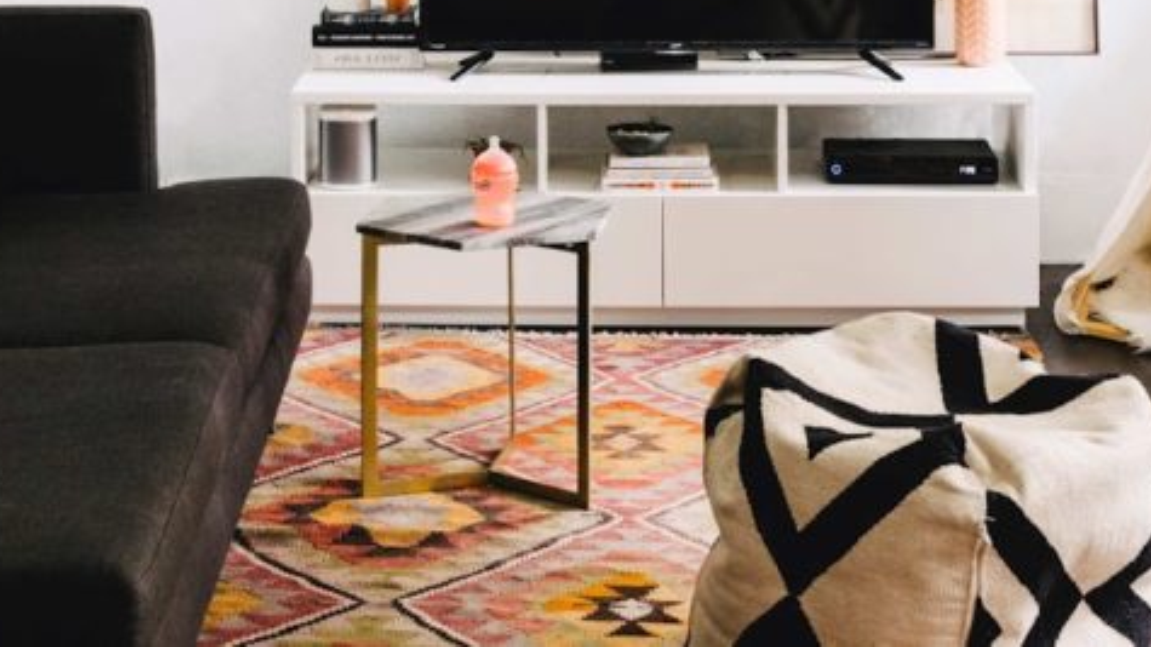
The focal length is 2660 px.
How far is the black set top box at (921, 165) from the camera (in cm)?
523.4
